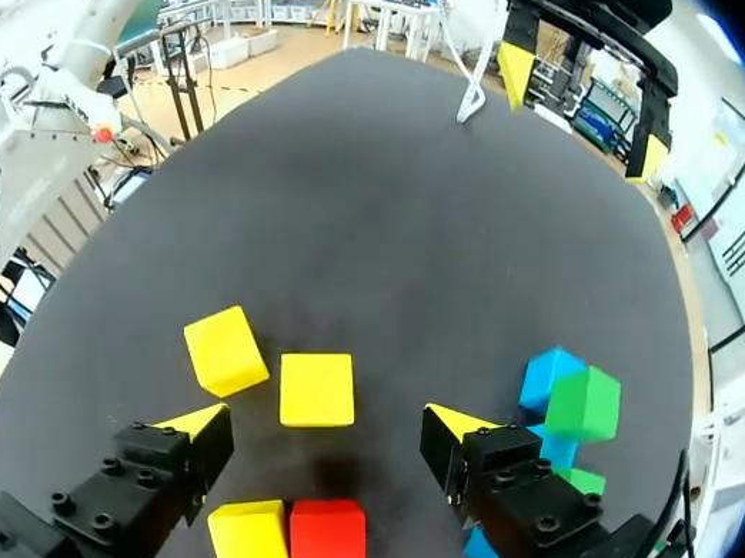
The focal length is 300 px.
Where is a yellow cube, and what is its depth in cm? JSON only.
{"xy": [317, 390], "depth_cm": 11.8}
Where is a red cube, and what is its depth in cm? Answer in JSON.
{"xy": [328, 537], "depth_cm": 9.0}
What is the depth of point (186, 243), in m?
0.182
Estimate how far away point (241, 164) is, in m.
0.221
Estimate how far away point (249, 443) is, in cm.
13.1
